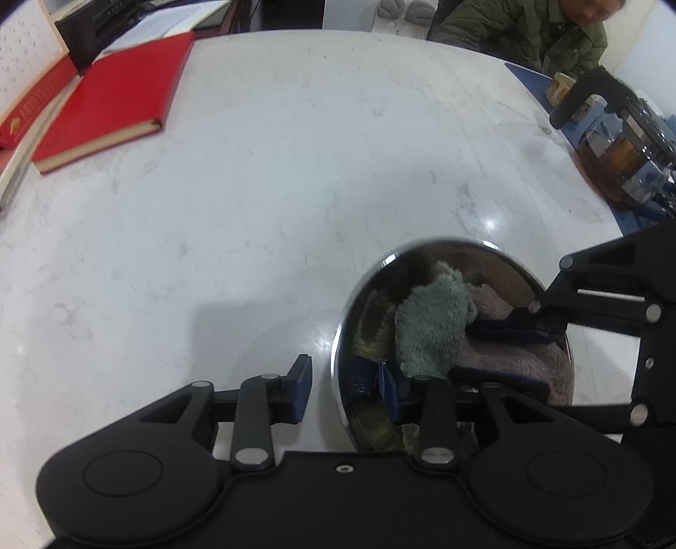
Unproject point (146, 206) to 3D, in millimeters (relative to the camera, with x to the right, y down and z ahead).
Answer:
(-161, -69, 212)

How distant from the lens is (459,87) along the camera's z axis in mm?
332

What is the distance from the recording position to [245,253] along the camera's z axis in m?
0.207

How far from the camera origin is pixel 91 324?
17.2 cm

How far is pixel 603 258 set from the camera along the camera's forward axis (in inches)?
4.27

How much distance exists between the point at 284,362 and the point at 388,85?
1.048ft

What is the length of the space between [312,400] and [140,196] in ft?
0.700

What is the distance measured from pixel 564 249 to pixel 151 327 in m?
0.351

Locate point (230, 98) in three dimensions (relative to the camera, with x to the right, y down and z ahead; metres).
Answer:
(-0.121, -0.204, 0.271)

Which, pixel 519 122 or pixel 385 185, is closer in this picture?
pixel 385 185

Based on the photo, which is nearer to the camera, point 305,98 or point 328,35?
point 305,98

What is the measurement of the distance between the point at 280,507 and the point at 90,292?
0.226 meters

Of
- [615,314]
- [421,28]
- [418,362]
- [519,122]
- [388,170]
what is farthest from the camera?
[421,28]

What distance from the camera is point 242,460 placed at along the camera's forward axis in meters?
0.060

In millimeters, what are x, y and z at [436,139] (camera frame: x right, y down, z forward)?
(90, -151, 277)

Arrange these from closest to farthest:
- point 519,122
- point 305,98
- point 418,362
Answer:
point 418,362 < point 305,98 < point 519,122

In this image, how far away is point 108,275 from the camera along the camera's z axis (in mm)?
187

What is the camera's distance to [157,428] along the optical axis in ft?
0.209

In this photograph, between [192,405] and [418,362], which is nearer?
[192,405]

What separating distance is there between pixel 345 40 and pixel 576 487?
512 mm

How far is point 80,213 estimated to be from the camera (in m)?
0.202

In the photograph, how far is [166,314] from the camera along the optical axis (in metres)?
0.184

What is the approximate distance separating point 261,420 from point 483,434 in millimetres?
62
